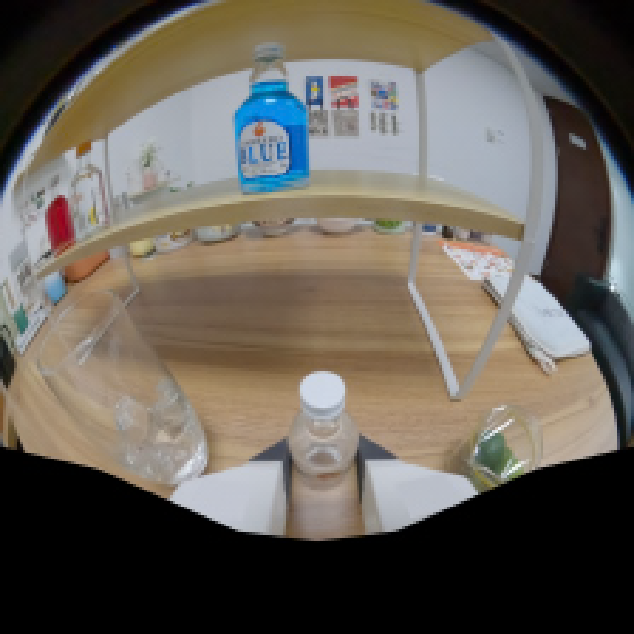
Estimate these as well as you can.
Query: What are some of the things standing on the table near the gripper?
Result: A tall glass with ice, a white-capped bottle, a small glass with something green
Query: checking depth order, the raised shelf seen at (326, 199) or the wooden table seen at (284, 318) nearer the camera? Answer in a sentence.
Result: Between the wooden table seen at (284, 318) and the raised shelf seen at (326, 199), the nearer to the camera turns out to be the raised shelf.
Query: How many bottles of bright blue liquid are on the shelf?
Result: There is one bottle of bright blue liquid.
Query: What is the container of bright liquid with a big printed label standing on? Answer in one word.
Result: Shelf
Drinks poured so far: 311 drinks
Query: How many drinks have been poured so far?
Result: 311 drinks
